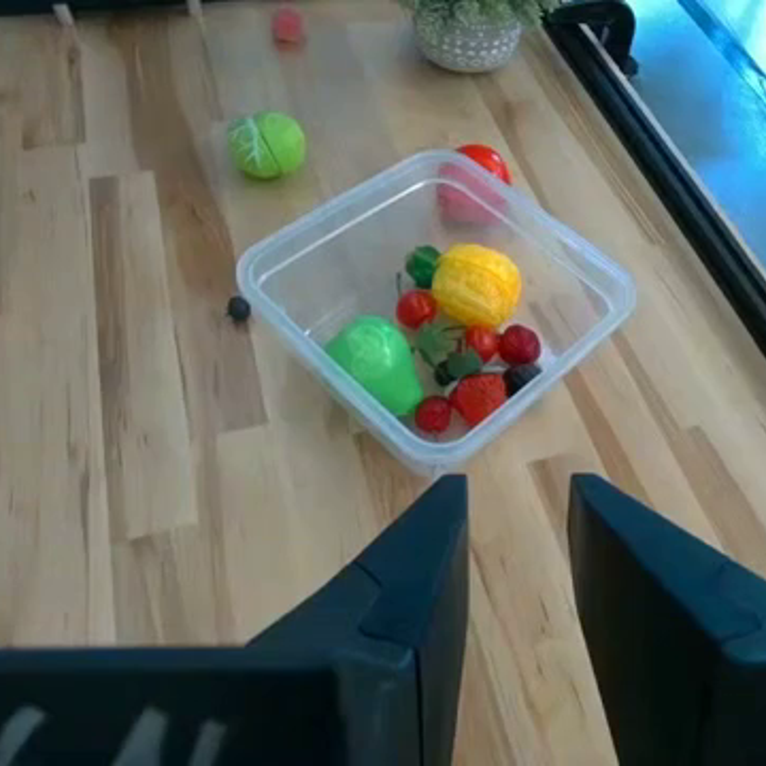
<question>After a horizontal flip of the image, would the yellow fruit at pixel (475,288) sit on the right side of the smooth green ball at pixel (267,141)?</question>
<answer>no</answer>
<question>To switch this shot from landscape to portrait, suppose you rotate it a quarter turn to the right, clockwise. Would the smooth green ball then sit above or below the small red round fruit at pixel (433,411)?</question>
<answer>above</answer>
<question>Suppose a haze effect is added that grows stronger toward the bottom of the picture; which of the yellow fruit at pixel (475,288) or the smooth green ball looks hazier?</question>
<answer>the yellow fruit</answer>
